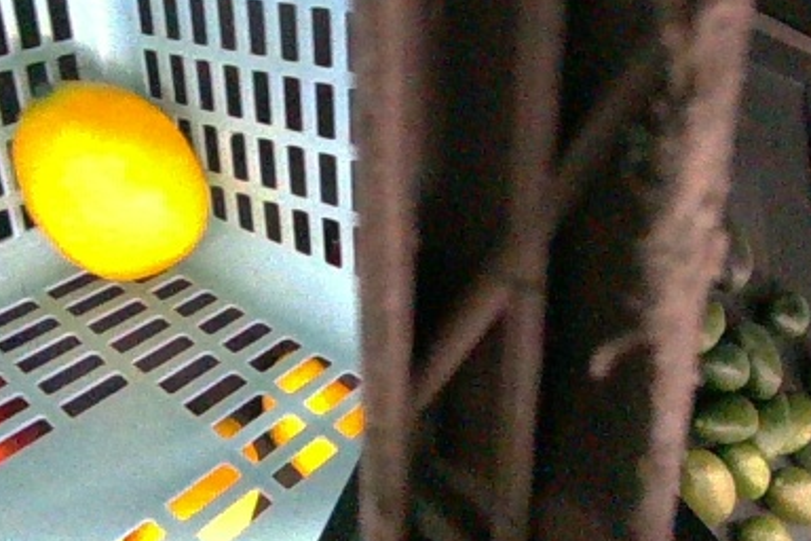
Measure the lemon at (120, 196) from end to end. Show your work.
Physical size ~ 7.5 cm
Edge pixels: (57, 89), (164, 271)
Apparent size = sqrt((164 - 57)**2 + (271 - 89)**2) = 211 px
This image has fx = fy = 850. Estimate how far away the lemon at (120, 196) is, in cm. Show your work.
Distance from the camera = focal length * physical size / apparent size = 850 * 7.5 / 211 = 30.2 cm
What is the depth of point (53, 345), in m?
0.29
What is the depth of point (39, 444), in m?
0.25
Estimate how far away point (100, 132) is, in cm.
28.7
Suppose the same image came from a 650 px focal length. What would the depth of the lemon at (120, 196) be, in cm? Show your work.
Distance from the camera = focal length * physical size / apparent size = 650 * 7.5 / 211 = 23.1 cm
